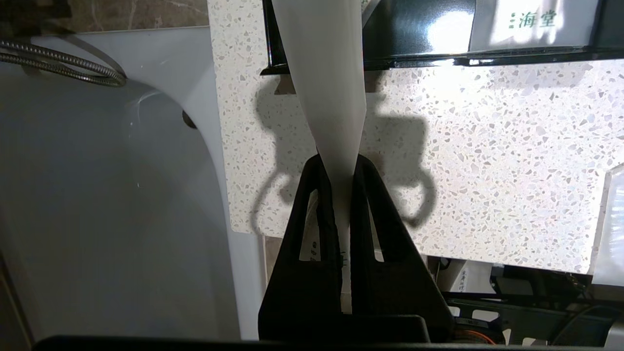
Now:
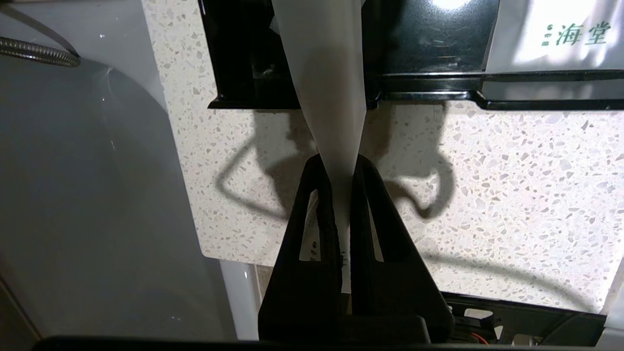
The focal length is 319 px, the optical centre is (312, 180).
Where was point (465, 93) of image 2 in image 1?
[453, 60]
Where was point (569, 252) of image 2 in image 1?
[553, 212]
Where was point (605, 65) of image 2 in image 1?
[557, 42]
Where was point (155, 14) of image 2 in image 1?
[217, 18]
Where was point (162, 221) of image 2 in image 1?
[174, 246]
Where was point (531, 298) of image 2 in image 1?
[526, 260]
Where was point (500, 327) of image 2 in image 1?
[508, 331]
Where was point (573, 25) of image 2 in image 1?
[529, 13]
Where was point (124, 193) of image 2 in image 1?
[141, 216]
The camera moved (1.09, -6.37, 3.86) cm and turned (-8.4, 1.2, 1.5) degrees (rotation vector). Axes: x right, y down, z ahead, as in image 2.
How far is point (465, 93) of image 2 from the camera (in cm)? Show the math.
Same point in image 1: (453, 60)
Lens distortion: small
Without the rotation = (453, 60) rotated by (8.4, -1.2, -1.5) degrees = (451, 1)
Disparity in y = 1 − 93 = -92 px
Pixels from centre = 1 − 180 = -179 px
Depth = (focal length × move down − pixels from centre × move ahead) ÷ disparity = (319 × (-6.37) − (-179) × 3.86) ÷ (-92) = (-2032.03 − (-690.94)) ÷ (-92) = -1341.09 ÷ (-92) = 14.6 cm
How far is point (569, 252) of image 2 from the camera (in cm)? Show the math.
Same point in image 1: (553, 212)
Lens distortion: small
Without the rotation = (553, 212) rotated by (8.4, -1.2, -1.5) degrees = (542, 159)
Disparity in y = 159 − 252 = -93 px
Pixels from centre = 159 − 180 = -21 px
Depth = (focal length × move down − pixels from centre × move ahead) ÷ disparity = (319 × (-6.37) − (-21) × 3.86) ÷ (-93) = (-2032.03 − (-81.06)) ÷ (-93) = -1950.97 ÷ (-93) = 21.0 cm
